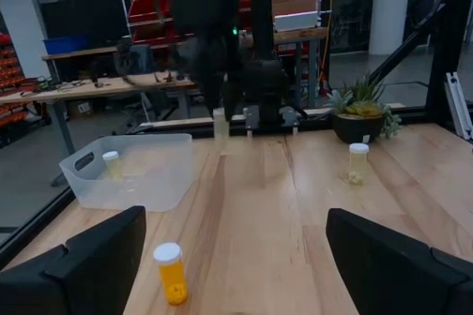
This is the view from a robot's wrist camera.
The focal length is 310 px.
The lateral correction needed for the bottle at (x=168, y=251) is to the left.
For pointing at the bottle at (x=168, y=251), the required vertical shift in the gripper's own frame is down.
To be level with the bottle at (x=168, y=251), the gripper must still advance 14.7 cm.
